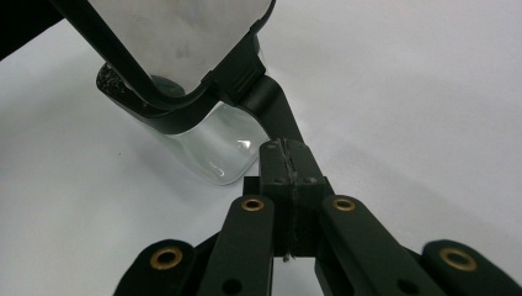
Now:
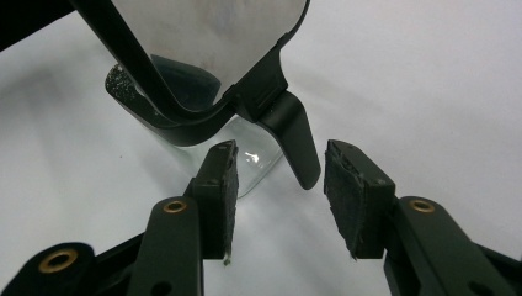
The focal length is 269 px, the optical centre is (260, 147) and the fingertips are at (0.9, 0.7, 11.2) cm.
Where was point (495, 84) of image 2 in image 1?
[472, 55]
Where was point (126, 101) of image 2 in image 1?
[116, 96]
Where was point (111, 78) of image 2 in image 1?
[101, 76]
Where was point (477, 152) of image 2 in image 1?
[456, 122]
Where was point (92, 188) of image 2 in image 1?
[96, 186]
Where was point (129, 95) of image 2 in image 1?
[119, 90]
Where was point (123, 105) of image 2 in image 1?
[115, 100]
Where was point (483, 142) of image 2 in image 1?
[461, 112]
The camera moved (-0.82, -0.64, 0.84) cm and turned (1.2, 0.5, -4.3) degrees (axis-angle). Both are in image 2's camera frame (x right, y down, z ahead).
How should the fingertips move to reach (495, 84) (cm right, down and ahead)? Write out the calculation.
Same point in image 1: (472, 55)
Lens distortion: small
Corrected for the turn = (472, 55) rotated by (-1.2, -0.5, 4.3) degrees = (473, 78)
Disparity in x = 473 − 495 = -22 px
Pixels from centre = 473 − 260 = 213 px
Depth = (focal length × move right − pixels from centre × move ahead) ÷ disparity = (269 × (-0.82) − 213 × 0.84) ÷ (-22) = (-220.58 − 178.92) ÷ (-22) = -399.5 ÷ (-22) = 18.2 cm
Right of the camera ≈ 16.1 cm
Down from the camera ≈ -4.3 cm
From the fingertips = (right, down, depth) − fingertips = (16.1, -4.3, 18.2) − (0.9, 0.7, 11.2) = (15.2, -5.0, 7.0) cm
Between the fingers? no
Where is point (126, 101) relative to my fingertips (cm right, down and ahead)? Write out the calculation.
Same point in image 1: (116, 96)
Lens distortion: small
Corrected for the turn = (116, 96) rotated by (-1.2, -0.5, 4.3) degrees = (118, 91)
Disparity in y = 91 − 101 = -10 px
Pixels from centre = 91 − 147 = -56 px
Depth = (focal length × move down − pixels from centre × move ahead) ÷ disparity = (269 × (-0.64) − (-56) × 0.84) ÷ (-10) = (-172.16 − (-47.04)) ÷ (-10) = -125.12 ÷ (-10) = 12.5 cm
Right of the camera = (x − centre x) × depth ÷ focal length = (126 − 260) × 12.5 ÷ 269 = -6.2 cm
Down from the camera = (y − centre y) × depth ÷ focal length = (101 − 147) × 12.5 ÷ 269 = -2.1 cm
From the fingertips = (right, down, depth) − fingertips = (-6.2, -2.1, 12.5) − (0.9, 0.7, 11.2) = (-7.1, -2.8, 1.3) cm
Between the fingers? no
